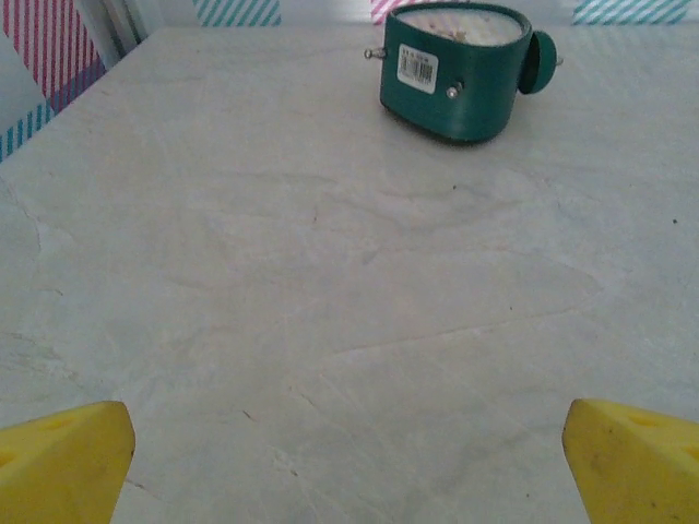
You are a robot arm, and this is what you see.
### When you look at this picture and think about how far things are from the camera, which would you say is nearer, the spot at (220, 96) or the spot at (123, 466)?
The spot at (123, 466).

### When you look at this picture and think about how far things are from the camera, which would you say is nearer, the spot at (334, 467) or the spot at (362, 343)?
The spot at (334, 467).

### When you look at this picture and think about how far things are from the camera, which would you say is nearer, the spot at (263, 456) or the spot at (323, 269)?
The spot at (263, 456).

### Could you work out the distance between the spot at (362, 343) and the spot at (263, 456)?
5.6 centimeters.

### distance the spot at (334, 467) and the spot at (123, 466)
7.2 centimeters.

